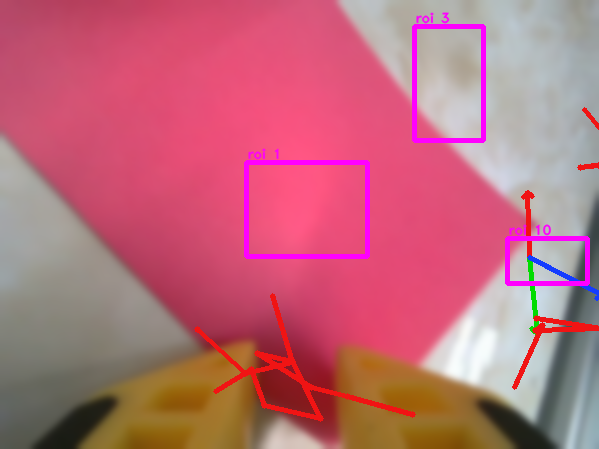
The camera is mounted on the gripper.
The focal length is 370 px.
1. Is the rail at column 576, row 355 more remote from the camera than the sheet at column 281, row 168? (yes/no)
yes
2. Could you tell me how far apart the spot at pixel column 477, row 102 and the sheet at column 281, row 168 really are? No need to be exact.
about 12 centimetres
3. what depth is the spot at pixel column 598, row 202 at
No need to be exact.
about 26 centimetres
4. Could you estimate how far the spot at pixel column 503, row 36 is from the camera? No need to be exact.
about 20 centimetres
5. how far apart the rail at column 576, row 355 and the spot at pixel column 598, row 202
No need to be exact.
about 11 centimetres
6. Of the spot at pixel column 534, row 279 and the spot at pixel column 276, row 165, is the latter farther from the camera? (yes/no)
no
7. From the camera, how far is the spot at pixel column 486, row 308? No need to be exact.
about 17 centimetres
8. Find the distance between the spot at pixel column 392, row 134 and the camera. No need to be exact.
about 13 centimetres
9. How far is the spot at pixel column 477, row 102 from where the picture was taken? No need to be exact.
about 17 centimetres
